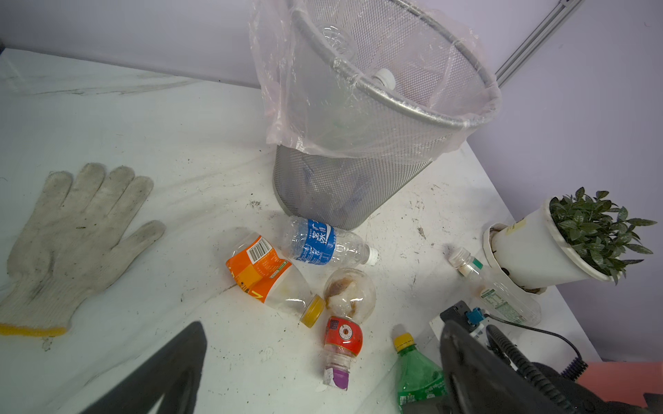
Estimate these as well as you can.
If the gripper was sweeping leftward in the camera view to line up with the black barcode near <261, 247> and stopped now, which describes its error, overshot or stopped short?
Stopped short.
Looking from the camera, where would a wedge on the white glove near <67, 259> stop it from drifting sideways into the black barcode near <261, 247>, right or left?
Right.
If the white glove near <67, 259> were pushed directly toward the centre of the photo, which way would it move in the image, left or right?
Right.
